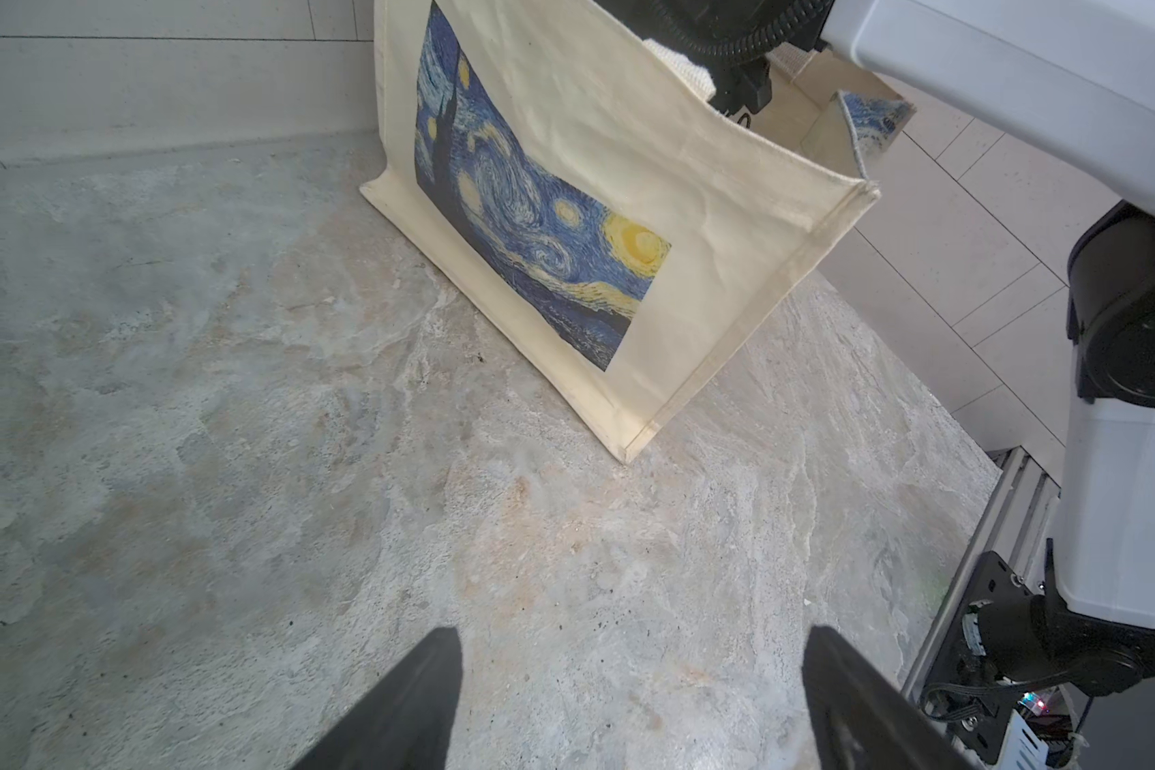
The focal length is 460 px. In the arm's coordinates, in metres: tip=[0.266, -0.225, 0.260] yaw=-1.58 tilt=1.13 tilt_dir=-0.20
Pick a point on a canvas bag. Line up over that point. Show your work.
Canvas bag: pixel (620, 222)
Going straight down, the gripper lands at: (493, 702)
Offset right in the picture ≈ 0.014 m
Offset up in the picture ≈ 0.210 m
Picture right, in the arm's axes = (cos(yaw), sin(yaw)) = (cos(-1.58), sin(-1.58)) = (-0.009, -1.000)
Picture up, in the arm's axes = (-sin(yaw), cos(yaw)) = (1.000, -0.009)
Move = offset right × picture right + offset up × picture up = 0.014 × (-0.009, -1.000) + 0.210 × (1.000, -0.009) = (0.210, -0.016) m
Target = tip + move = (0.266, -0.225) + (0.210, -0.016) = (0.476, -0.241) m
Distance to move = √(0.210² + (-0.016)²) = 0.211 m
Lined up before the move (within 0.02 m)? 0.211 ≥ 0.02, so no
